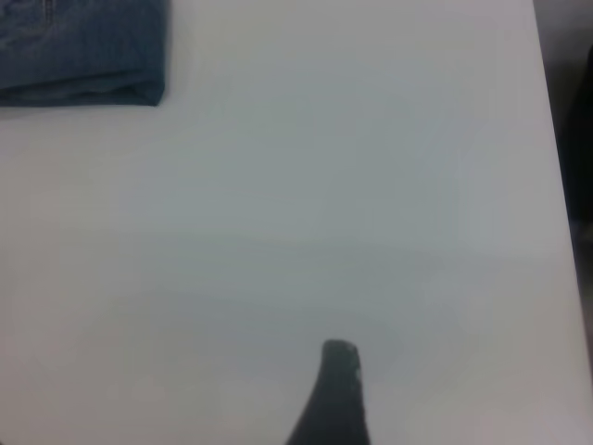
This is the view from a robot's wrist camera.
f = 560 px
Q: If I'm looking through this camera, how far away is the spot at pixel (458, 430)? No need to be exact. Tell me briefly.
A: 385 mm or so.
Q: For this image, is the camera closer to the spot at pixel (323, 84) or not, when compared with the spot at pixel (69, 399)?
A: No.
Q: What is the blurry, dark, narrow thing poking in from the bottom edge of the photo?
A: Part of the gripper
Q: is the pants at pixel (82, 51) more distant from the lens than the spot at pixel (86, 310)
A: Yes.
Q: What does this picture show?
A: A pale, mostly bare tabletop is seen from above, with a folded piece of dark blue fabric in the top left corner and a blurry dark gripper tip at the bottom edge.
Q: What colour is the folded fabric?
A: The folded fabric is dark blue.
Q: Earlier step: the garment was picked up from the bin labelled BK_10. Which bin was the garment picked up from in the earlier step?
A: The garment was picked up from bin BK_10.
